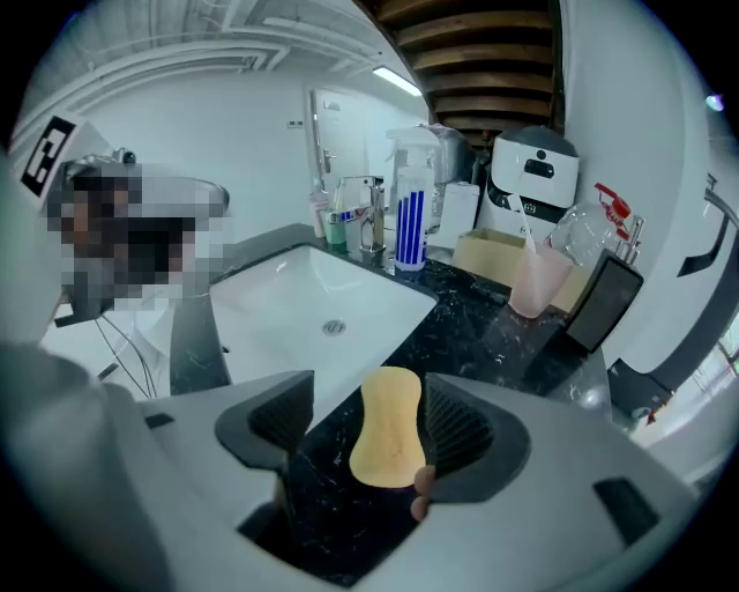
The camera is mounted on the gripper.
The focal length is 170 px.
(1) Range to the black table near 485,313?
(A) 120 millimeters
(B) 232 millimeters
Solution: (B)
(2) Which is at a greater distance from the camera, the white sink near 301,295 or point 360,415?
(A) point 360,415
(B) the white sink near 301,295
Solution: (B)
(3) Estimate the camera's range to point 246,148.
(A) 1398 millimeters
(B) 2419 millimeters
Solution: (A)
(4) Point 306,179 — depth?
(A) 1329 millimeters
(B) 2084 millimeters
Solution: (B)
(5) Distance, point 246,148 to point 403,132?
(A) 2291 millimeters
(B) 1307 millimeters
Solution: (A)
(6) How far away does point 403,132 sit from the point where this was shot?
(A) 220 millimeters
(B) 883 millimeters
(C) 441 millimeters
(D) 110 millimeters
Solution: (A)
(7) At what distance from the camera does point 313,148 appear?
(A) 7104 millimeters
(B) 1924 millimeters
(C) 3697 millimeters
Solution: (B)
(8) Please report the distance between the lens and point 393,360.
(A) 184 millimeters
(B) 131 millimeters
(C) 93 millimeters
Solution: (A)
